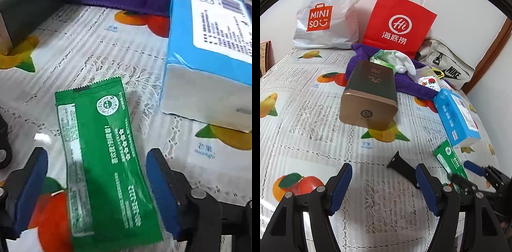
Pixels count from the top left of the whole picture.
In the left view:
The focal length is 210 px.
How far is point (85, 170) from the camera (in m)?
0.14
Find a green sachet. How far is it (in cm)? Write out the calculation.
Location: (107, 173)
Edges: (66, 175), (138, 159)
Span in pixels = sqrt((138 - 66)**2 + (175 - 159)**2) = 74 px
True span ~ 5.0 cm
Distance from the camera = focal length * true span / span in pixels = 210 * 5.0 / 74 = 14.2 cm
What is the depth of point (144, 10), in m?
0.25
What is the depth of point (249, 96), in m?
0.12
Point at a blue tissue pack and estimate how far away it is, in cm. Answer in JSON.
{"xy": [219, 57], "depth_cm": 12.2}
